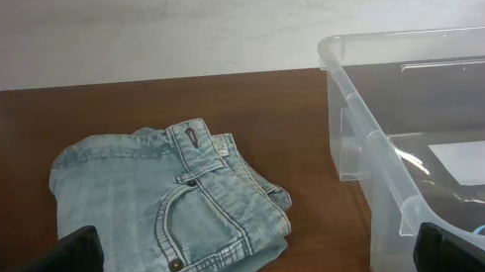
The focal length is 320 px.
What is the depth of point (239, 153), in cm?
37.2
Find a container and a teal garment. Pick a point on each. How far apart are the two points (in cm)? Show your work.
Container: at (452, 98), depth ≈ 38.0 cm
Teal garment: at (184, 211), depth ≈ 28.8 cm
Gap across the image ≈ 31.6 cm
Depth gap = 38.0 − 28.8 = 9.2 cm
Total distance = √(gap across the image² + depth gap²) = √(31.6² + 9.2²) = 32.9 cm
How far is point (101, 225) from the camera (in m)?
0.27
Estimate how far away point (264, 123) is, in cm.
46.7
